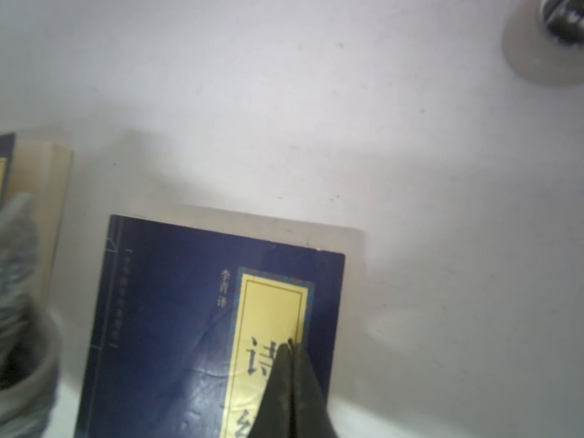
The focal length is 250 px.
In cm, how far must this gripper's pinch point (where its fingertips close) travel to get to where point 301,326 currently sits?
1.5

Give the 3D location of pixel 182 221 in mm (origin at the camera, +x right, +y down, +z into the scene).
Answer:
(-59, 1, 129)

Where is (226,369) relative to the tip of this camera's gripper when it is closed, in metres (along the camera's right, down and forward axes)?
(-0.029, 0.017, 0.022)

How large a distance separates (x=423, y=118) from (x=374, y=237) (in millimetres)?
52

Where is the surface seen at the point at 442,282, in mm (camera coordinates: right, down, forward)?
(61, 24, 102)

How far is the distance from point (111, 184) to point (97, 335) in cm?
8.0

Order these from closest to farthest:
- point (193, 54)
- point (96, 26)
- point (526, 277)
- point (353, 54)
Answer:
1. point (526, 277)
2. point (353, 54)
3. point (193, 54)
4. point (96, 26)

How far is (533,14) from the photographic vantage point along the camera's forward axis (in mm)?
97

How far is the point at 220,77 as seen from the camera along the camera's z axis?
0.433ft

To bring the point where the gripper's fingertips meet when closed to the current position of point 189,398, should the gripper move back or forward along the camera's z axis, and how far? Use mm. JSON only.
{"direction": "forward", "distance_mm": 26}

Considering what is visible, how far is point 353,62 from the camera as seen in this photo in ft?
0.38

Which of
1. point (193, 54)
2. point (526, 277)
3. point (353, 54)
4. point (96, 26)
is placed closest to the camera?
point (526, 277)

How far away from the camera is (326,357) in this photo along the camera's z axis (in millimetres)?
105

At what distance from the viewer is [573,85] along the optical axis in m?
0.09

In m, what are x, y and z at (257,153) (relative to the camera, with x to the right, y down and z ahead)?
(-0.017, -0.031, 0.123)

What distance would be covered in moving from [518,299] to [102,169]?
0.714 ft

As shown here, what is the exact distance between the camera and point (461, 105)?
0.340ft

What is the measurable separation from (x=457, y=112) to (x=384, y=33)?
0.05 meters

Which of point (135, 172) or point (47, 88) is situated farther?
point (47, 88)

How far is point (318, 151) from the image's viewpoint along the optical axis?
117mm

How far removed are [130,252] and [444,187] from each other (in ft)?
0.50

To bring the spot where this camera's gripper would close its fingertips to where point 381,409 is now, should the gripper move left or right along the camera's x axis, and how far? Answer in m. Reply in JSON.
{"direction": "right", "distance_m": 0.041}

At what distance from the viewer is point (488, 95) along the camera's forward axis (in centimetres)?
10.1

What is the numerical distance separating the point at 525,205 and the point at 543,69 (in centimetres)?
4.9

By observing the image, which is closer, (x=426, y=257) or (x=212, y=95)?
(x=426, y=257)

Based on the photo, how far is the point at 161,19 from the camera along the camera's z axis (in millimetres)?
146

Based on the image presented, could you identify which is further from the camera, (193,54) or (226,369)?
(193,54)
